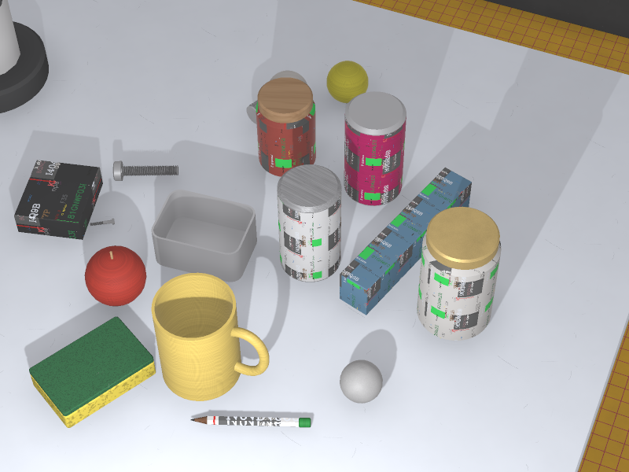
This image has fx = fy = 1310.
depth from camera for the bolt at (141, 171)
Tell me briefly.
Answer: Roughly 1.50m from the viewpoint.
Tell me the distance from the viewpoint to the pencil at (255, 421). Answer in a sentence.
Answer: It's 1.29m away.
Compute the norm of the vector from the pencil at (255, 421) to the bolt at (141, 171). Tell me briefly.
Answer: Around 0.36m, point to point.
